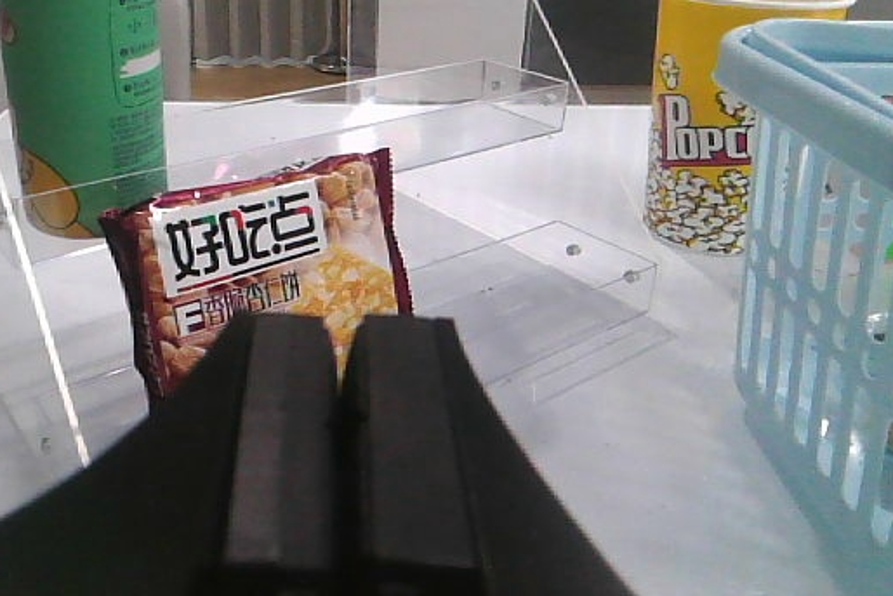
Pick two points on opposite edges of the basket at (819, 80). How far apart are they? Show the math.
Real span ≈ 21.9 cm
Edge pixels: (806, 21), (806, 509)
Apparent span = 509 − 21 = 488 px
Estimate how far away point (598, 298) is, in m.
0.541
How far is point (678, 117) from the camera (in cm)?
57.7
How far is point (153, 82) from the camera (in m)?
0.377
